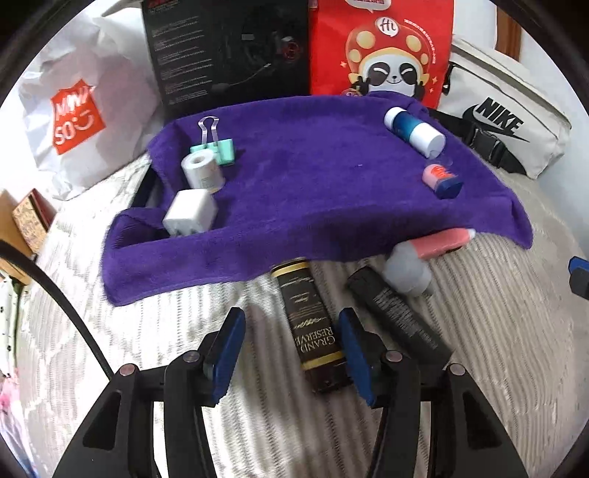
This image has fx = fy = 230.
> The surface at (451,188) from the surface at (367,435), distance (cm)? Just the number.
19.9
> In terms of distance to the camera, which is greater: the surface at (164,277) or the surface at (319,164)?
surface at (319,164)
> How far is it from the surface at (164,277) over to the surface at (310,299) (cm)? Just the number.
9.0
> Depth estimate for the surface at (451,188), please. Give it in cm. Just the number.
15.7
